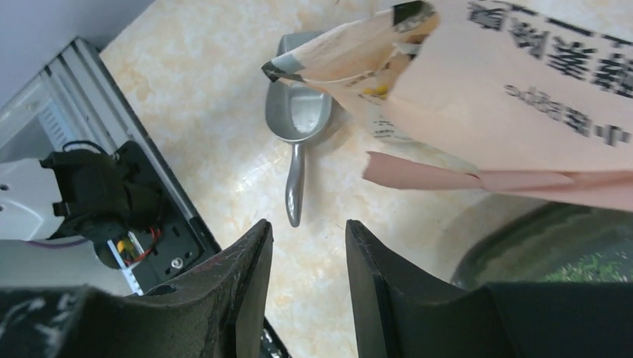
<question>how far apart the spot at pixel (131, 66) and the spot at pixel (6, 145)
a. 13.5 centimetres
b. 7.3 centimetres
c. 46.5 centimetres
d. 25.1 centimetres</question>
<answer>d</answer>
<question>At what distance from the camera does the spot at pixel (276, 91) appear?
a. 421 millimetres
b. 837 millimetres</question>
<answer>a</answer>
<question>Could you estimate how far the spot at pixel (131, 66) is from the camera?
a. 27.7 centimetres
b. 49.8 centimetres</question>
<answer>b</answer>
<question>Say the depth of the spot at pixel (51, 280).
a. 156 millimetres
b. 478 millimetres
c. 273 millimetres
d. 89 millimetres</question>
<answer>b</answer>
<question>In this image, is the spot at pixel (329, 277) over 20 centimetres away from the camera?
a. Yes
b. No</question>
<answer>a</answer>
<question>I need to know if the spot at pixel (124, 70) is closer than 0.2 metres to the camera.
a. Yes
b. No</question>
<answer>b</answer>
